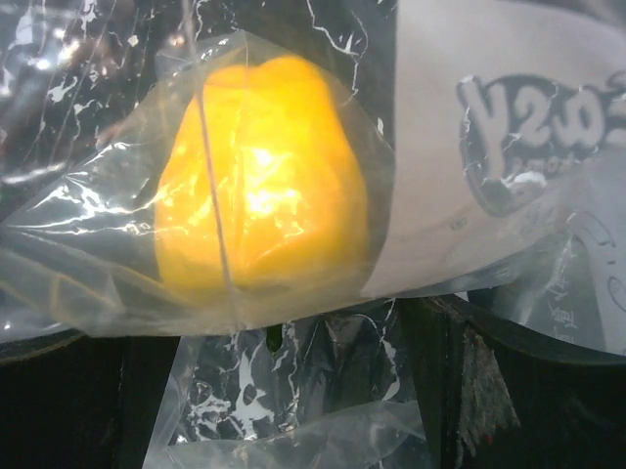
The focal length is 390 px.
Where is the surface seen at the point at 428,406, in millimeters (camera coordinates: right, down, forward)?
(35, 52, 117)

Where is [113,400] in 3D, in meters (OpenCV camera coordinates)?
(-0.048, 0.039, 0.091)

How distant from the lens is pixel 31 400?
0.209 feet

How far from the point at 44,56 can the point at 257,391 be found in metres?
0.223

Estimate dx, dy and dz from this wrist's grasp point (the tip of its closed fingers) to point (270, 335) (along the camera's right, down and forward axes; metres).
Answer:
(-0.011, 0.027, 0.023)

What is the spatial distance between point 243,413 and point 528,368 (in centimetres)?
14.4

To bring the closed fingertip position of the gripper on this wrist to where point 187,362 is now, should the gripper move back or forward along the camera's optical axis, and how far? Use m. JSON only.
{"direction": "forward", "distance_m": 0.038}

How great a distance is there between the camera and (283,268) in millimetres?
123

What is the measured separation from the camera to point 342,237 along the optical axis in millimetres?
129

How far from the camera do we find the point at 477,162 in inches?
6.03

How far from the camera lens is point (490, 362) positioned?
0.079m

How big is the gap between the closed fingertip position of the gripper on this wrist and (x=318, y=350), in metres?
0.039

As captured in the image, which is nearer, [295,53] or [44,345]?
[44,345]

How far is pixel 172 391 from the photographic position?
18.9cm

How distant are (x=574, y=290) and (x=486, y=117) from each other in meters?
0.074

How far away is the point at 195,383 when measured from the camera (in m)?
0.185

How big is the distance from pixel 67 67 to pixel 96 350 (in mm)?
200

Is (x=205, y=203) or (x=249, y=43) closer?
(x=205, y=203)

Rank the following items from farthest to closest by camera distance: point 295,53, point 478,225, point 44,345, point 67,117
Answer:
point 67,117
point 295,53
point 478,225
point 44,345

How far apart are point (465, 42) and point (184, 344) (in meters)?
0.185

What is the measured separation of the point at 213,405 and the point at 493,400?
0.142 metres

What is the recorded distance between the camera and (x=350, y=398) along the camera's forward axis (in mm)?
164

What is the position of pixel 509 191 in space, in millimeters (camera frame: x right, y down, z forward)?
(76, -18, 150)

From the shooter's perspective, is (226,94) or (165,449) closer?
(226,94)

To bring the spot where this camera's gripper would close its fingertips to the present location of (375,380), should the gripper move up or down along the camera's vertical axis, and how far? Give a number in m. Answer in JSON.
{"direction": "down", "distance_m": 0.043}

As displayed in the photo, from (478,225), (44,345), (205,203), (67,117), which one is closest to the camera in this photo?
(44,345)

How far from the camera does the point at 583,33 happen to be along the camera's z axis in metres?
0.144
